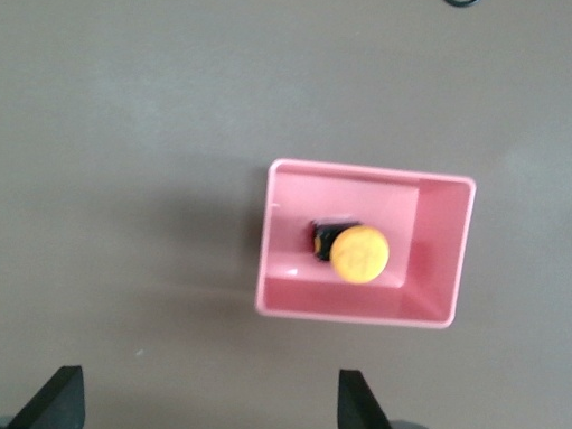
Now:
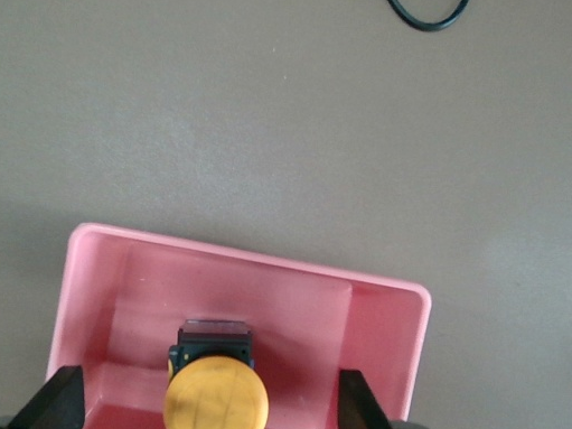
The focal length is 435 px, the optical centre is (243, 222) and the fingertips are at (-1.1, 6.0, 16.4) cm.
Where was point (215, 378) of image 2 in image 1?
[360, 236]
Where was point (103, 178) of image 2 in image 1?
[251, 133]
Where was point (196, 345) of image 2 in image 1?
[332, 227]
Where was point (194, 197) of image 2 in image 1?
[311, 139]
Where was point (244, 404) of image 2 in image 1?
[376, 249]
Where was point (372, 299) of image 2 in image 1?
[434, 193]
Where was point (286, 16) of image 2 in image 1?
[363, 8]
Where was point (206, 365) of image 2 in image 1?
[354, 230]
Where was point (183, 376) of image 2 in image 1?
[341, 238]
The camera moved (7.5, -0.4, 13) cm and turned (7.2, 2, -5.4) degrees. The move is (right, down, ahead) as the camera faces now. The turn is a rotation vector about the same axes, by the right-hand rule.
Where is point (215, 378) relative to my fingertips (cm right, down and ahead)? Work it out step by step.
Match in image 1: (360, 236)
Lens distortion: small
With the camera's turn undone = (360, 236) rotated by (-7.2, -2, 5.4) degrees = (341, 301)
Parallax in x = 341 - 215 = 126 px
Pixels from centre = 341 - 243 = 98 px
Depth = (focal length · move right - pixels from centre · move ahead) / parallax = (435 · 7.5 - 98 · 13) / 126 = (3262.5 - 1274) / 126 = 1988.5 / 126 = 15.8 cm
Right of the camera = (x - centre x) · depth / focal length = (215 - 243) · 15.8 / 435 = -1.0 cm
Down from the camera = (y - centre y) · depth / focal length = (378 - 222) · 15.8 / 435 = 5.7 cm
From the fingertips = (right, down, depth) - fingertips = (-1.0, 5.7, 15.8) - (-1.1, 6.0, 16.4) = (0.1, -0.3, -0.6) cm
Between the fingers? yes
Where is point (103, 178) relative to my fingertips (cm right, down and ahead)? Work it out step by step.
Match in image 1: (251, 133)
Lens distortion: small
With the camera's turn undone = (251, 133) rotated by (-7.2, -2, 5.4) degrees = (241, 189)
Parallax in x = 241 - 103 = 138 px
Pixels from centre = 241 - 243 = -2 px
Depth = (focal length · move right - pixels from centre · move ahead) / parallax = (435 · 7.5 - (-2) · 13) / 138 = (3262.5 - (-26)) / 138 = 3288.5 / 138 = 23.8 cm
Right of the camera = (x - centre x) · depth / focal length = (103 - 243) · 23.8 / 435 = -7.7 cm
Down from the camera = (y - centre y) · depth / focal length = (178 - 222) · 23.8 / 435 = -2.4 cm
From the fingertips = (right, down, depth) - fingertips = (-7.7, -2.4, 23.8) - (-1.1, 6.0, 16.4) = (-6.6, -8.4, 7.4) cm
Between the fingers? no
